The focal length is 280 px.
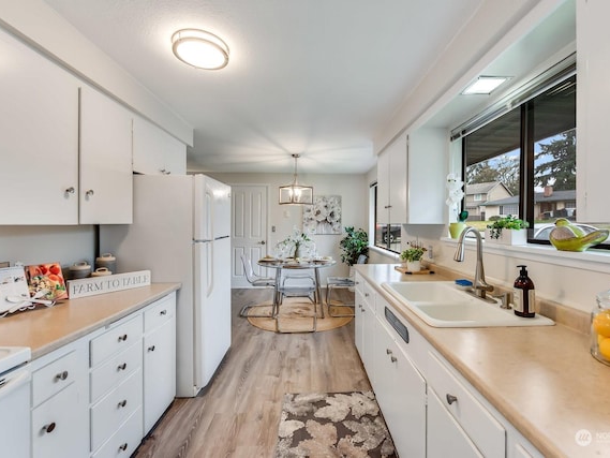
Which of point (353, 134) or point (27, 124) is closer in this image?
point (27, 124)

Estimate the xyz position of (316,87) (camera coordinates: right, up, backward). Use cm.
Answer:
(10, 110, -218)

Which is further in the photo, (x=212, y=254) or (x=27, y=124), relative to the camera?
(x=212, y=254)

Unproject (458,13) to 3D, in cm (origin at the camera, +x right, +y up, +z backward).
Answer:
(78, 109, -139)

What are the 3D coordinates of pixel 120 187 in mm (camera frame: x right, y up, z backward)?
(-1278, 292, -2011)

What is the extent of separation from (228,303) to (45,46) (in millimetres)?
2182

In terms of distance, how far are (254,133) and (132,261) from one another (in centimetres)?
187

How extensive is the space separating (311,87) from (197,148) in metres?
2.33

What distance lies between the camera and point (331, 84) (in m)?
2.13

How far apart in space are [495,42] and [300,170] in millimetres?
4168

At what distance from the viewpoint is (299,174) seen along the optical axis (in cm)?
560

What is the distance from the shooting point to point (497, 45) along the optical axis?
1270 millimetres

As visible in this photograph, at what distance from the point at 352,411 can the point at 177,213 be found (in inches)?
75.1

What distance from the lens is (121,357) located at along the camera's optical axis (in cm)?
153

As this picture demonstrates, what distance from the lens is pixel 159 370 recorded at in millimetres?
1892

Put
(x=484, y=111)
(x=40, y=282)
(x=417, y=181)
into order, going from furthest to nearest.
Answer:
(x=417, y=181), (x=484, y=111), (x=40, y=282)

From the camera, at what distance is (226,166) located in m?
5.05

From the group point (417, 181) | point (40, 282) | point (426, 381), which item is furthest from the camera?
point (417, 181)

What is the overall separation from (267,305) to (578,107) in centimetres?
428

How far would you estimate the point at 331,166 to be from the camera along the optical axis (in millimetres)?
4995

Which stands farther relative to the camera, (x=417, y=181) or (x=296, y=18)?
(x=417, y=181)

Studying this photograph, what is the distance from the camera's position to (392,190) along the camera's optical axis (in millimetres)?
2801

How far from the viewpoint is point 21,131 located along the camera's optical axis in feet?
4.41
